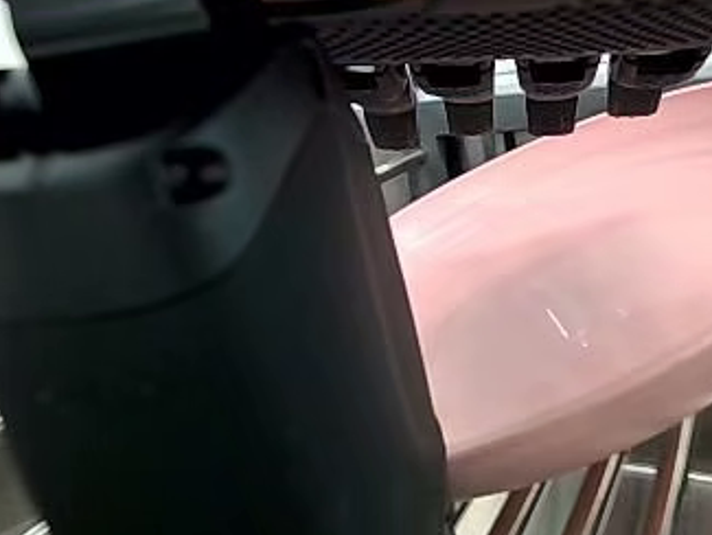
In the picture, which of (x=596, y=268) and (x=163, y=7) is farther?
(x=596, y=268)

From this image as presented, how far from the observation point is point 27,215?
51mm

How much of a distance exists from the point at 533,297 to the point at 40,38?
0.581 ft

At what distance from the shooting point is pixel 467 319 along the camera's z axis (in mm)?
218

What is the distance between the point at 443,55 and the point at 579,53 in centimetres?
1.6

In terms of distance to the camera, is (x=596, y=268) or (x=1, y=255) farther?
(x=596, y=268)

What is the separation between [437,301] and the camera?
0.770ft

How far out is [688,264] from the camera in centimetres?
17.7

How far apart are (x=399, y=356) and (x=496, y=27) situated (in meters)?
0.04

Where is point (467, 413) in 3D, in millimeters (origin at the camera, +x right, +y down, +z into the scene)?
(29, 38, 169)

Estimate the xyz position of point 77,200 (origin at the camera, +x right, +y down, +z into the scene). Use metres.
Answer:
(-0.018, -0.005, 0.050)

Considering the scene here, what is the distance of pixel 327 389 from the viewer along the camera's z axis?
0.196 ft

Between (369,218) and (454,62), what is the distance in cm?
2.5

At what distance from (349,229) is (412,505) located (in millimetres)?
30

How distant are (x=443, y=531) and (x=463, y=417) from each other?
91 millimetres

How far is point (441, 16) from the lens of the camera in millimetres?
63

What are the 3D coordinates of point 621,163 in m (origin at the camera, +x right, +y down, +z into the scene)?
(0.098, -0.039, 0.231)

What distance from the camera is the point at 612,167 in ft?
0.77

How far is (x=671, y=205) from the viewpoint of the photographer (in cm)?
20.2

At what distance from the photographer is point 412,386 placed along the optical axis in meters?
0.07
